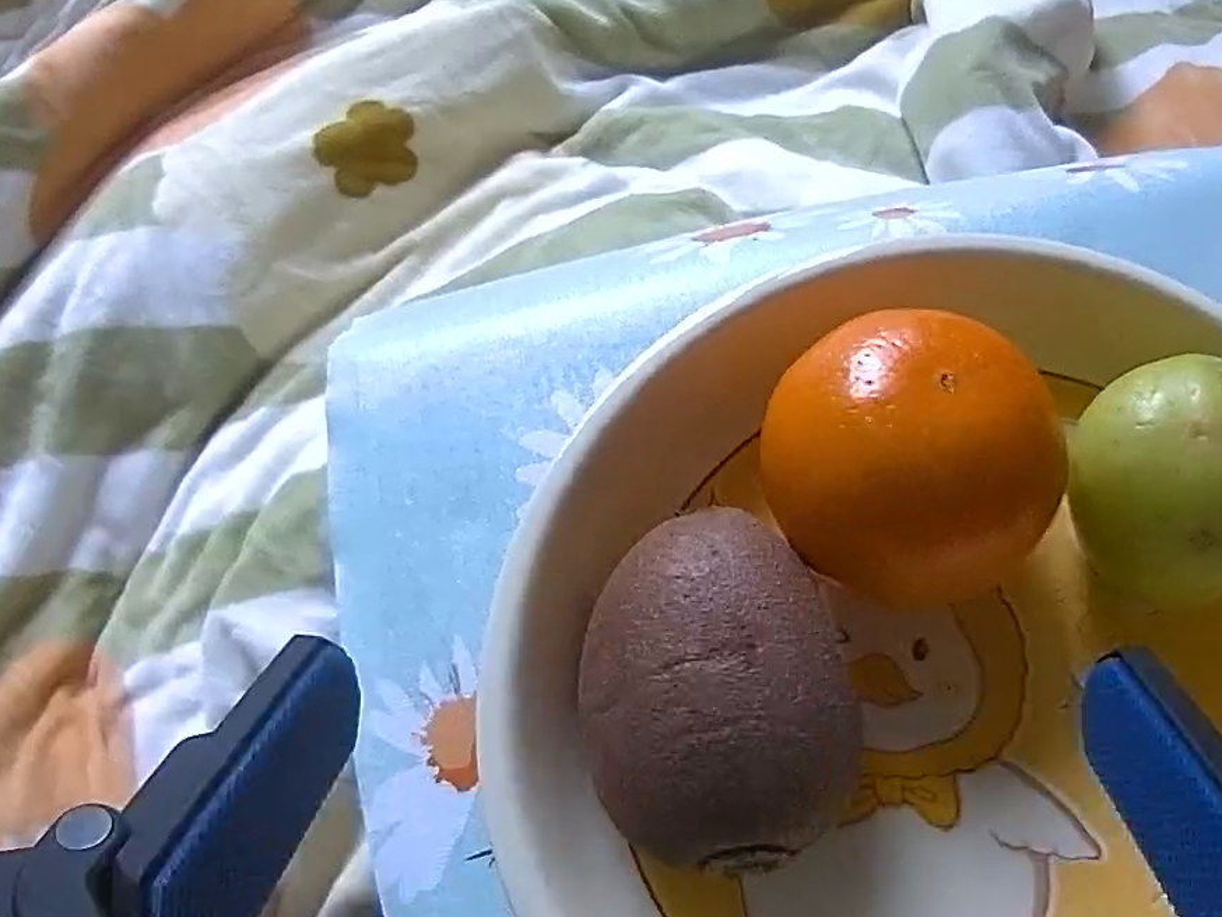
In a coordinate system for this image where y increases upward, would the kiwi get a lower y value than the green apple?
yes

If a person has spotted the kiwi, is looking rightward in the picture the right advice for finding the green apple?
yes

Measuring x from the photo's centre, increasing to the left, is the green apple's horizontal error negative or positive?
negative

Which direction, left or right as seen by the camera, moves the orange at pixel (913,455) horizontally farther from the kiwi?
right

